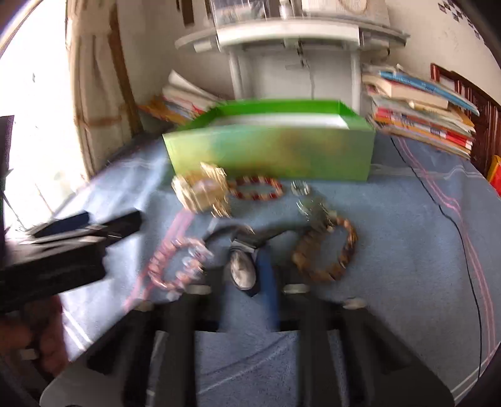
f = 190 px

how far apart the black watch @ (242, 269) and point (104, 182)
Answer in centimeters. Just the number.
39.1
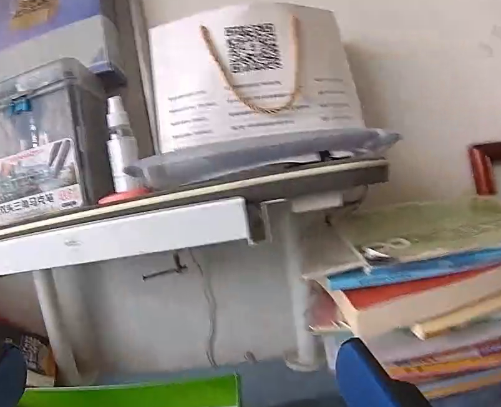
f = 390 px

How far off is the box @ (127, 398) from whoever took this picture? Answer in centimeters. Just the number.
31.3
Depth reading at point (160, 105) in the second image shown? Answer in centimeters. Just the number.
43.0
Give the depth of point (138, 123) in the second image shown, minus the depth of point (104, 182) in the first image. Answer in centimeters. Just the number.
16.9
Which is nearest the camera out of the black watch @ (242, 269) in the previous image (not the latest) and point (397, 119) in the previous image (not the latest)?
black watch @ (242, 269) in the previous image (not the latest)
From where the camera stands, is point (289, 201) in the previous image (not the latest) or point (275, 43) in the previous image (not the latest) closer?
point (289, 201) in the previous image (not the latest)
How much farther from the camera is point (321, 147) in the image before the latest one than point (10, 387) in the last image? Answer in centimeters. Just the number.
12.1
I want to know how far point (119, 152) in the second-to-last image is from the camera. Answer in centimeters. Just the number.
44.0
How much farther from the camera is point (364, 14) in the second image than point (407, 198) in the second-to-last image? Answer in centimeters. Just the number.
36.6
